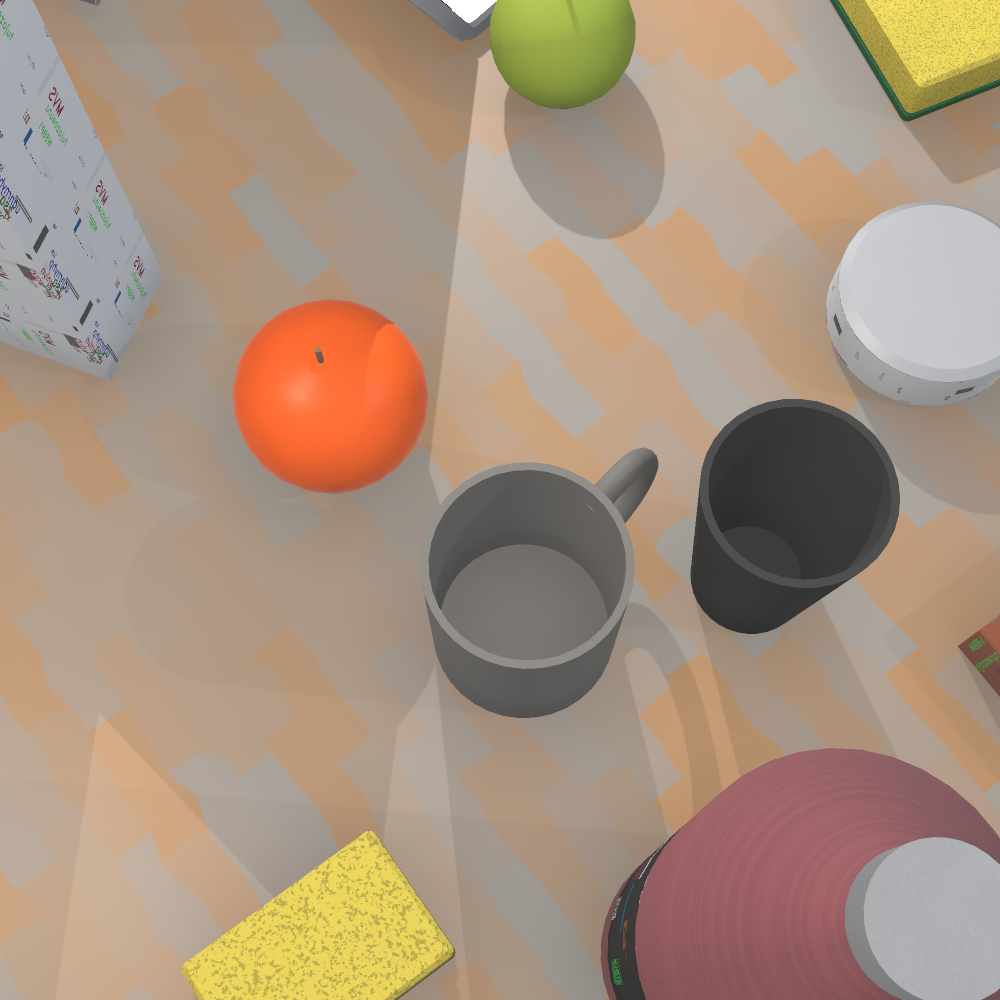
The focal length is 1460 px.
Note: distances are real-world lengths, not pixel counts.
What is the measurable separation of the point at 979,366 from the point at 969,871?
14.67 inches

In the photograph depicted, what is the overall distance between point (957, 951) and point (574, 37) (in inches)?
18.27

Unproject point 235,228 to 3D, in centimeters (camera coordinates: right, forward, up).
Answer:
(-12.0, 66.7, 12.4)

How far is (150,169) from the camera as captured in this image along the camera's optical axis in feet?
2.220

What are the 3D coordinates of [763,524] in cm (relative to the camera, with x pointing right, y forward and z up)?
(11.0, 61.3, -1.0)

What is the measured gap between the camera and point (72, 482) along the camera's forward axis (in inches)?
24.73

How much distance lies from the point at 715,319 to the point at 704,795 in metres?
0.210

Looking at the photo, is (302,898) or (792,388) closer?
(302,898)

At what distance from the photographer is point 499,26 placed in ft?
2.125

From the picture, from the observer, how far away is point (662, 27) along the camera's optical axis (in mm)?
701

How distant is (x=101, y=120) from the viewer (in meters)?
0.685

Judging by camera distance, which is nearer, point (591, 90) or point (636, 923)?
point (636, 923)

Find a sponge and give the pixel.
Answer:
(328, 937)

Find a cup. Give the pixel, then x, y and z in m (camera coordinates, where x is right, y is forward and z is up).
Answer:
[788, 512], at (0.117, 0.594, -0.005)

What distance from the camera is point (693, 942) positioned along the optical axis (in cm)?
33.5

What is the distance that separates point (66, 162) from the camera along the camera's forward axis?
0.534 m

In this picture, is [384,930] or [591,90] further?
[591,90]

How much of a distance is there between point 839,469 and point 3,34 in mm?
324

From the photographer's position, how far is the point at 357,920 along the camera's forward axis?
545 millimetres
